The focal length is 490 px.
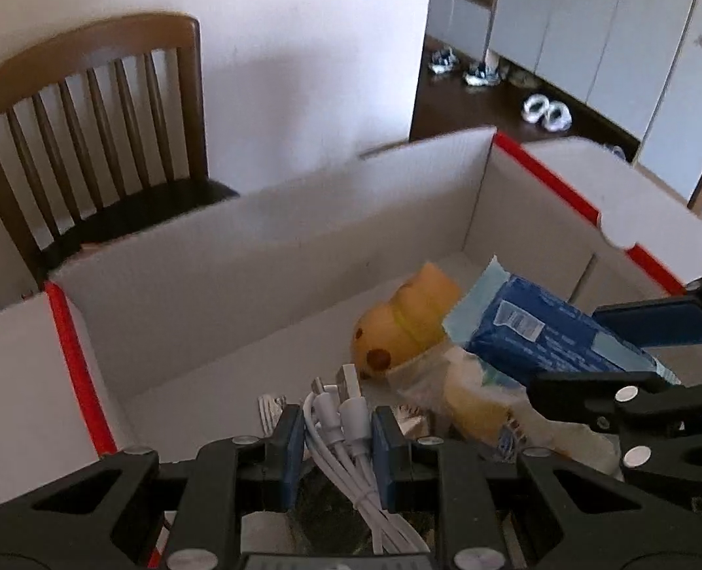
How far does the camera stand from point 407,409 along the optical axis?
25.4cm

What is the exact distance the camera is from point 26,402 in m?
0.253

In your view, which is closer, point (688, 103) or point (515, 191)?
point (515, 191)

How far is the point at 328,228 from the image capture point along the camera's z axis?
26.9 cm

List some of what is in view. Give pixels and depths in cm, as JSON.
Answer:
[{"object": "orange-yellow soft toy", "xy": [401, 326], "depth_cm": 26.8}]

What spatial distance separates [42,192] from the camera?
0.744m

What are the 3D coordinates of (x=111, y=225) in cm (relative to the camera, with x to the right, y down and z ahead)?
(-45.3, -11.6, 84.7)

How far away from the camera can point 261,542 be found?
0.717 ft

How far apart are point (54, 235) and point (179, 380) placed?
714 millimetres

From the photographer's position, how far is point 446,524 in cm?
6.8

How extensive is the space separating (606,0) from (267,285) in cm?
215.8

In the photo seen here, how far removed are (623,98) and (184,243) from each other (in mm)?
2187

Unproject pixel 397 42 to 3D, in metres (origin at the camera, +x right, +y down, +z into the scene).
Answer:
(0.117, -0.597, 1.098)

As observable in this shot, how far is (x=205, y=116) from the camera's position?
37.55 inches

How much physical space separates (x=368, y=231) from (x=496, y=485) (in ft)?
0.711

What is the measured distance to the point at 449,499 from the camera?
0.249 feet

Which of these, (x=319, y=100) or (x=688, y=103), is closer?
(x=319, y=100)

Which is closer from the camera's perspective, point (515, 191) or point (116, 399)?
point (116, 399)
